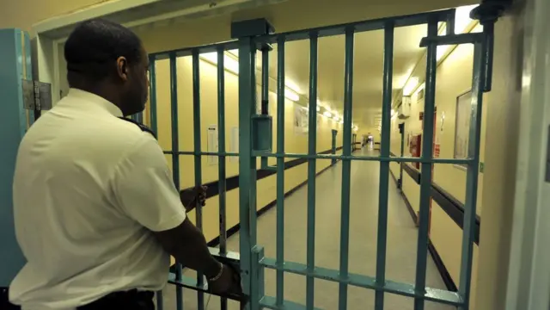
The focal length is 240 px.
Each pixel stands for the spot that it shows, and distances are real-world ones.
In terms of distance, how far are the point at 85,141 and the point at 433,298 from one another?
143 centimetres

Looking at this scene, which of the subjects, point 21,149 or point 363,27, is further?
point 363,27

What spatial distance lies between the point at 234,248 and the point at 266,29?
306cm

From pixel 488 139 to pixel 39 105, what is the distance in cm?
222

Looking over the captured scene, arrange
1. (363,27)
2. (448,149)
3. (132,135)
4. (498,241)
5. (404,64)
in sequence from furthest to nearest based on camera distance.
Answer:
(404,64)
(448,149)
(363,27)
(498,241)
(132,135)

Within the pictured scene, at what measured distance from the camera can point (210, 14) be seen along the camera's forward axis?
42.4 inches

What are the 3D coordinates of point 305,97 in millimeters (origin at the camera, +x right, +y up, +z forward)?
(843, 1580, 6758)

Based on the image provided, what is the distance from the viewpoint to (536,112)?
0.60 m

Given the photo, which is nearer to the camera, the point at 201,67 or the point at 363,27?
the point at 363,27

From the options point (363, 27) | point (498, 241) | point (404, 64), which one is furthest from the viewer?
point (404, 64)

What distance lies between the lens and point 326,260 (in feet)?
10.1

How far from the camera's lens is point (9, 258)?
1.28m

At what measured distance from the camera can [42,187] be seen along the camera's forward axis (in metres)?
0.72

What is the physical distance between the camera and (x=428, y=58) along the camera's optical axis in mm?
1027

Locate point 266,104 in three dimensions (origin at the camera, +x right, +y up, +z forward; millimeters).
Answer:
(-44, 269, 1306)

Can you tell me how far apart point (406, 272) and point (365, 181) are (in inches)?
251

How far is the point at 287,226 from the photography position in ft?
14.1

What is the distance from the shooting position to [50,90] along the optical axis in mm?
1393

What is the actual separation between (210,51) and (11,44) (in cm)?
97

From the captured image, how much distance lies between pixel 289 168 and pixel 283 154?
504 centimetres

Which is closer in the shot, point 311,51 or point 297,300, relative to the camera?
point 311,51

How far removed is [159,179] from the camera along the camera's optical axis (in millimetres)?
752

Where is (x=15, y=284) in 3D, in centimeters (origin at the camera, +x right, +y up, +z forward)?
(-88, -44, 83)
